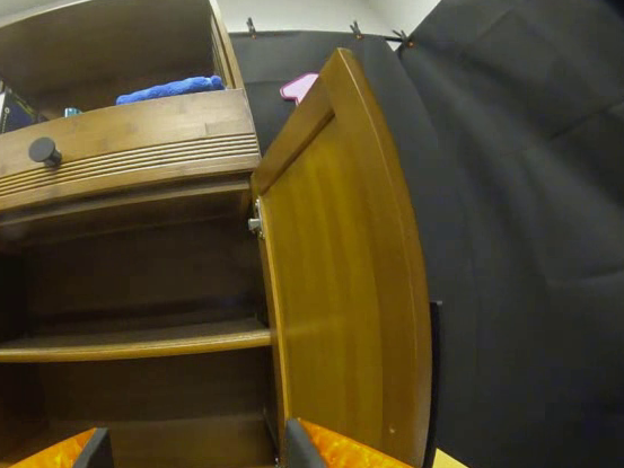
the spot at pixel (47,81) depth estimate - 28.0 in
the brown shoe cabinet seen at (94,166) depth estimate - 16.6 in
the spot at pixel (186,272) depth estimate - 30.9 in
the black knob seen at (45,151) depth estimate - 14.5 in
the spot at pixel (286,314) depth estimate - 16.1 in
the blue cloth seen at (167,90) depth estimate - 20.1 in
